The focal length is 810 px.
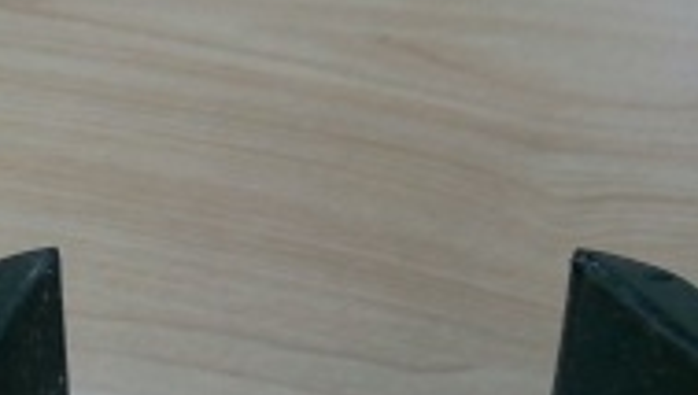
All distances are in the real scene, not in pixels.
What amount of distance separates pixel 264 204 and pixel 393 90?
5.1 centimetres

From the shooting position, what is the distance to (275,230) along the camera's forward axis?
0.190 meters

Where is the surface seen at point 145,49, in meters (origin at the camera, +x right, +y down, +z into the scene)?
(-0.058, -0.042, 0.226)

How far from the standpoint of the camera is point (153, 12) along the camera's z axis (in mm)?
235

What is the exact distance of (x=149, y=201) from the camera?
19.4 cm

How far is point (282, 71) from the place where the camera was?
0.731ft

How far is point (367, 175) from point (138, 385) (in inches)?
3.02

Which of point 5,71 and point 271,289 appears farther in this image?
point 5,71

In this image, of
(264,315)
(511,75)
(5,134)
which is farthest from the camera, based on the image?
(511,75)

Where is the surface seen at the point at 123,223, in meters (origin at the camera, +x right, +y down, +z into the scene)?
(-0.055, 0.006, 0.189)

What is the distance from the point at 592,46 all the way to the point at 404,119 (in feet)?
0.196

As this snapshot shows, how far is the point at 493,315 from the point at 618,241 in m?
0.037

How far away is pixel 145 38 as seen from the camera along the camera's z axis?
0.229 metres

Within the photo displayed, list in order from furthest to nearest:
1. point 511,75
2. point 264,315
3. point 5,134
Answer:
point 511,75
point 5,134
point 264,315

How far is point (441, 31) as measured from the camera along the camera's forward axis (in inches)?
9.26

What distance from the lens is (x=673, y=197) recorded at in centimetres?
20.4

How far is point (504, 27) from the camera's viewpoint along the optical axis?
23.8cm

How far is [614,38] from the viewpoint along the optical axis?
0.777 ft

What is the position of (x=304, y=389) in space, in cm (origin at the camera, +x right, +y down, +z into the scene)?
(-1.0, 4.0, 16.7)

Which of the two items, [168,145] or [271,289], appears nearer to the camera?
[271,289]

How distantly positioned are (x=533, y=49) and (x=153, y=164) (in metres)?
0.109

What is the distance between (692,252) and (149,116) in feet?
0.447
